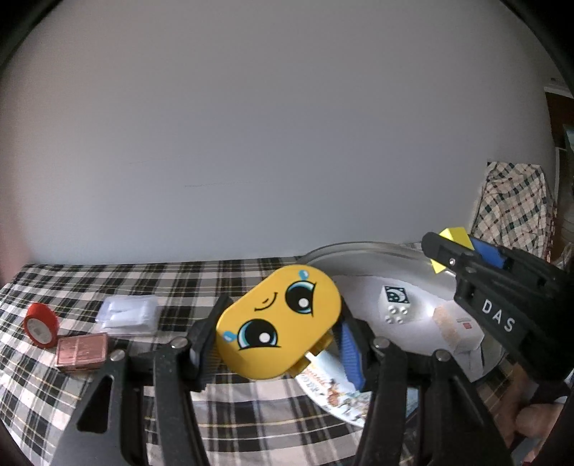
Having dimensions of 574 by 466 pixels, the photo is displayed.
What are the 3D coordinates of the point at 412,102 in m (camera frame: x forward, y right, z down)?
(0.334, 0.281, -0.306)

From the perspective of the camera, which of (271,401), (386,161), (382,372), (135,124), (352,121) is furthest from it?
(386,161)

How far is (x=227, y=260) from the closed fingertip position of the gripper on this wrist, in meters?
0.271

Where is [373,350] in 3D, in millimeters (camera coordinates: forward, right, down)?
(73, 36, 41)

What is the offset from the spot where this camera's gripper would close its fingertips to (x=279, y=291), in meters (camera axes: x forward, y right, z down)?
(-0.032, -0.001, -0.014)

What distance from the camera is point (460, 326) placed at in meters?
0.179

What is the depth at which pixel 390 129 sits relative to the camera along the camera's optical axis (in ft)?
1.156

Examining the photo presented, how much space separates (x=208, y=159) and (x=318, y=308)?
0.301 metres

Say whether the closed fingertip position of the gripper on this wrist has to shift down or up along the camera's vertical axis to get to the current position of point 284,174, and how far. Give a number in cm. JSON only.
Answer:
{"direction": "up", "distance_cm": 15.2}

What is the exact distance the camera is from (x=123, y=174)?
282 mm

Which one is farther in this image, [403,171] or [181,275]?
[403,171]

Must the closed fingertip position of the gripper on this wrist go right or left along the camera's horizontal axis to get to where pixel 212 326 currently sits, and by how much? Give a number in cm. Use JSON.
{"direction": "left", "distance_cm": 2.9}

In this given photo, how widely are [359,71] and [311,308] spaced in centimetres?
42.0

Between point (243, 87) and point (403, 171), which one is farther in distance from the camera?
point (403, 171)

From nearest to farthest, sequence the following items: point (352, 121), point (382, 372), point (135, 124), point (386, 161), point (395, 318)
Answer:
point (382, 372) → point (395, 318) → point (135, 124) → point (352, 121) → point (386, 161)

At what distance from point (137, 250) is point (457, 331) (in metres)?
0.490

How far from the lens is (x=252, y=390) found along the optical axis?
0.161m

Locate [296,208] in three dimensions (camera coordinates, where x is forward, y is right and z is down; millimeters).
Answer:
(378, 27, -64)

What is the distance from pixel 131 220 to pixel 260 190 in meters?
0.232

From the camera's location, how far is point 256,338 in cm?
8.6

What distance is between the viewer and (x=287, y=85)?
287 millimetres

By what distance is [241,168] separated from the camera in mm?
329

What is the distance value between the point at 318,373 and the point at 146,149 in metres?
0.373

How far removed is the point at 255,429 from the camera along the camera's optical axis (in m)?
0.125

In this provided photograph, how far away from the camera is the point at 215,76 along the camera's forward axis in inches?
10.11

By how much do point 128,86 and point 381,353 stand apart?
44.8 centimetres

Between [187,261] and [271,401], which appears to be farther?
[187,261]
